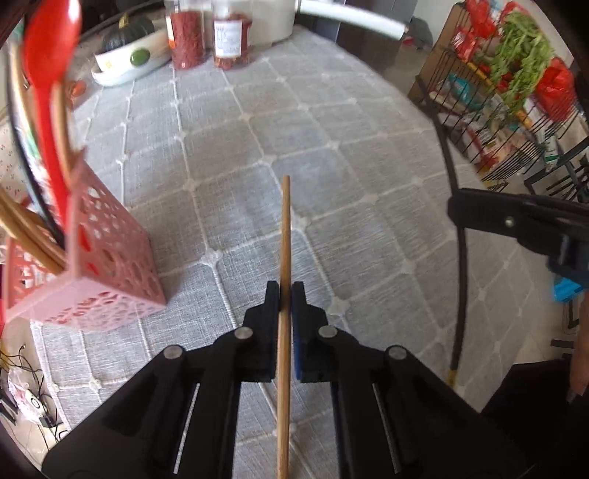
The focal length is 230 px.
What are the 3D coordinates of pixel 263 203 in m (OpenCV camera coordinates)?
(-0.017, -0.023, 0.183)

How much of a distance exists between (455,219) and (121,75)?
17.50 inches

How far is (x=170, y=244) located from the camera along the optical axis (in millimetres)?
163

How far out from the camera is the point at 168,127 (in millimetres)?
211

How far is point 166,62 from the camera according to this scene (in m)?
0.268

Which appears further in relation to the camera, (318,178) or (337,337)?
(318,178)

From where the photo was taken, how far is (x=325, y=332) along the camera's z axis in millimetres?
76

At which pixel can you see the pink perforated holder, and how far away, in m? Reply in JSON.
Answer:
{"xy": [107, 265], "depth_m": 0.083}

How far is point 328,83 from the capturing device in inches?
10.60

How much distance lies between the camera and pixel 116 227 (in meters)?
0.108

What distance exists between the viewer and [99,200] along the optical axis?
0.091 meters

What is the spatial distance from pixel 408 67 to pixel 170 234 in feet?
5.729

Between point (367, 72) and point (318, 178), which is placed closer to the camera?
point (318, 178)

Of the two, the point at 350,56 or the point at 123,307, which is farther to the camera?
the point at 350,56

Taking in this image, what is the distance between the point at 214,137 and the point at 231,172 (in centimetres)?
5.2

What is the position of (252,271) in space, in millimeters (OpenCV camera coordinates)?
(-23, 28, 160)

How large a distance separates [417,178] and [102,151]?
362mm

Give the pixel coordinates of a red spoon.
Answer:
(48, 74)

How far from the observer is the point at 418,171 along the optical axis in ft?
0.708

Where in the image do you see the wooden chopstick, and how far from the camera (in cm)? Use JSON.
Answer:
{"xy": [284, 235], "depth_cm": 13.8}
